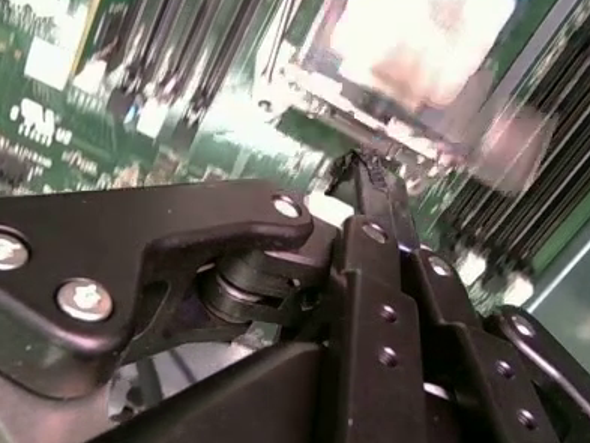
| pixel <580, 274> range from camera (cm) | 20.3 |
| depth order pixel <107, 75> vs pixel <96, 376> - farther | pixel <107, 75> |
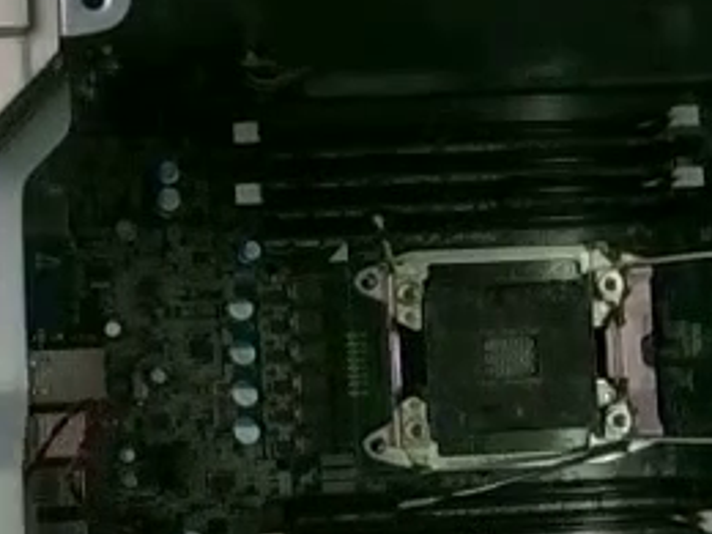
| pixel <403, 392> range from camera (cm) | 37.4 |
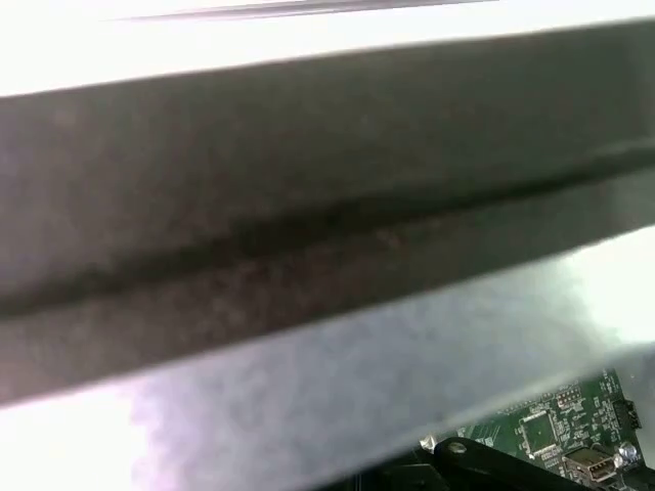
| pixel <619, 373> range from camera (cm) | 21.3 |
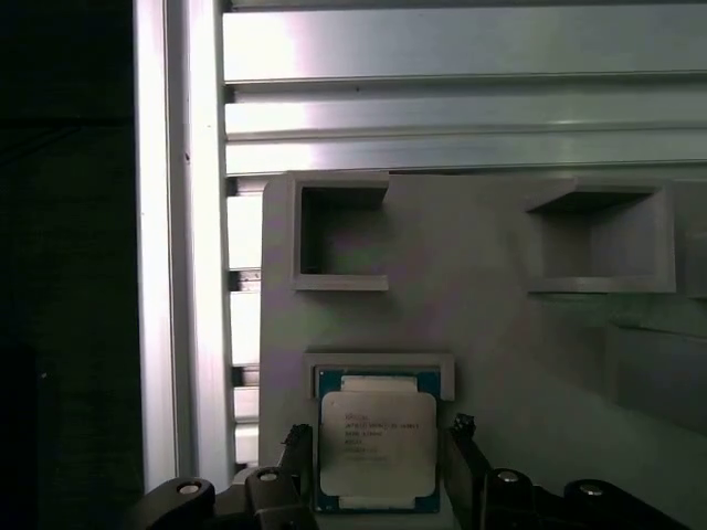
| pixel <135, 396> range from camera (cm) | 99.7 |
